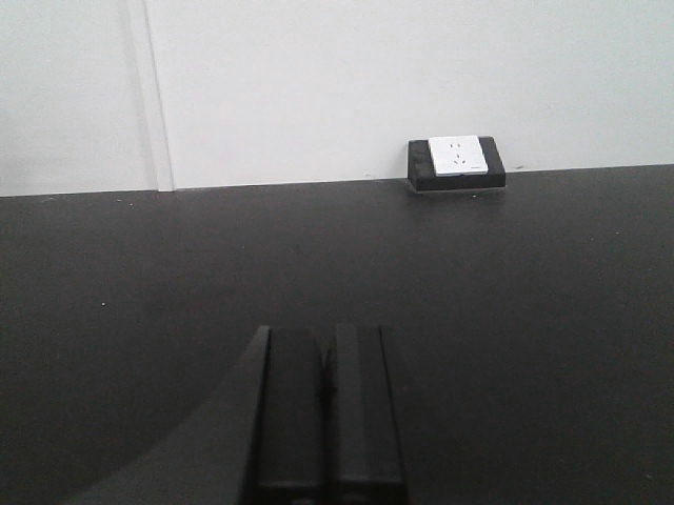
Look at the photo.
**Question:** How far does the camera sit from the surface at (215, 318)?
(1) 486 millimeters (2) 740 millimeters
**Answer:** 1

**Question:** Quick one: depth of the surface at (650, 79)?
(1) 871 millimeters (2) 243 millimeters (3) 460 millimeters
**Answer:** 1

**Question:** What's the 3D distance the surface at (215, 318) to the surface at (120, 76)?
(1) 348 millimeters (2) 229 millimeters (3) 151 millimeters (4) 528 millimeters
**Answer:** 4

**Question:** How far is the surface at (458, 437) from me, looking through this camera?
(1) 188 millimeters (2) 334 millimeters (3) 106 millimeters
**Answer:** 2

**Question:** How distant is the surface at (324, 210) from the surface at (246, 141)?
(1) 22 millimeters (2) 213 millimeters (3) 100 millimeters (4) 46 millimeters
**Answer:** 2

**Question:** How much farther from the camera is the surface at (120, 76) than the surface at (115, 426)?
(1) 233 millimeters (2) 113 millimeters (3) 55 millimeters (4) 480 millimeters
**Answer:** 4

